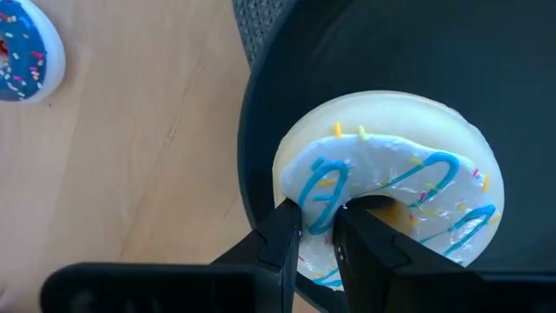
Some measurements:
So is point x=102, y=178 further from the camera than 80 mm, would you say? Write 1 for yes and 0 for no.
1
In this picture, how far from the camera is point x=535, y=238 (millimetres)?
approx. 146 mm
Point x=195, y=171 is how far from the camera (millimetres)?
approx. 154 mm
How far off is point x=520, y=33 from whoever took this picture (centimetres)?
approx. 11.3 cm
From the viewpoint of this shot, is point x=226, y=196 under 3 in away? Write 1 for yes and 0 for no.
0
